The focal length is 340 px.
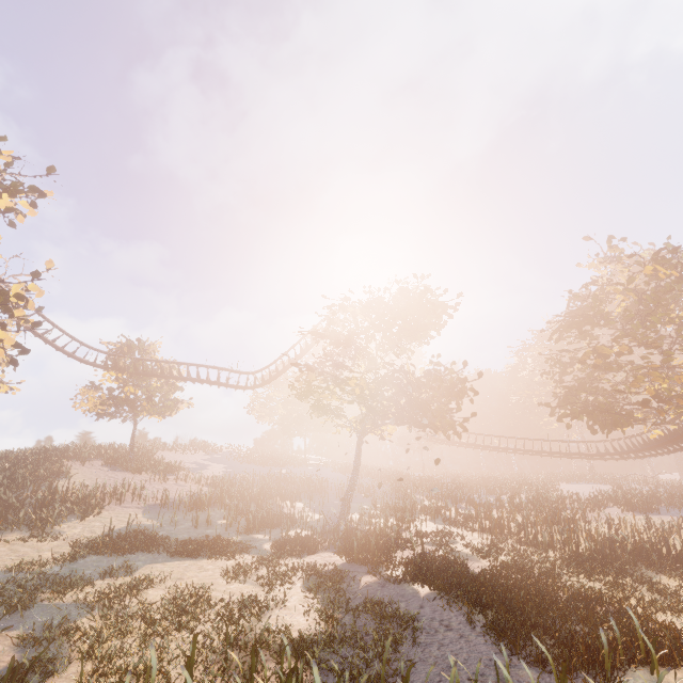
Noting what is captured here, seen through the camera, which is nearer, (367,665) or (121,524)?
(367,665)

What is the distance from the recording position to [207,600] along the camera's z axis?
10602 millimetres

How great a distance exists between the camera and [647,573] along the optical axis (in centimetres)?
1489

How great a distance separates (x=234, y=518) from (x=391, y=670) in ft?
51.8

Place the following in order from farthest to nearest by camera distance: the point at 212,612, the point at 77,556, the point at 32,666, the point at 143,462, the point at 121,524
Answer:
the point at 143,462, the point at 121,524, the point at 77,556, the point at 212,612, the point at 32,666

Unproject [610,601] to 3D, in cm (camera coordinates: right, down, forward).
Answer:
(917, 884, 1162)

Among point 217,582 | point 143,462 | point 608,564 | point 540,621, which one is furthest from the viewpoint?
point 143,462

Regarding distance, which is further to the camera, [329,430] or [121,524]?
[329,430]

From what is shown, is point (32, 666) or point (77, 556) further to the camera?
point (77, 556)

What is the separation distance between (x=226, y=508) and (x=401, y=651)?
17.5 metres

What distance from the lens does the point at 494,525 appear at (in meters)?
21.7

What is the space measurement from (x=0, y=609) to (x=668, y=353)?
1246 inches

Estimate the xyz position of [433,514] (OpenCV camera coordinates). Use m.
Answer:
(6.42, 12.05, 23.73)

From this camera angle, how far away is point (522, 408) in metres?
61.4

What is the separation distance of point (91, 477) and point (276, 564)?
21306 mm

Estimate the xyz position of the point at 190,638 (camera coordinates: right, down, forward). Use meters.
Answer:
(-3.84, 7.56, 8.69)

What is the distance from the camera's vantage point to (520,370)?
58812 millimetres

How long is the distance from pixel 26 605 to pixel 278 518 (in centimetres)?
1158

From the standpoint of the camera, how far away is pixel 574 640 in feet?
27.9

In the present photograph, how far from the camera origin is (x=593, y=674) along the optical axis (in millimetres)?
7492

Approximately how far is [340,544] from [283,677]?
37.5 feet

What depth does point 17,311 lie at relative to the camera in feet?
50.1

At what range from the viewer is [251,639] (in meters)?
8.70
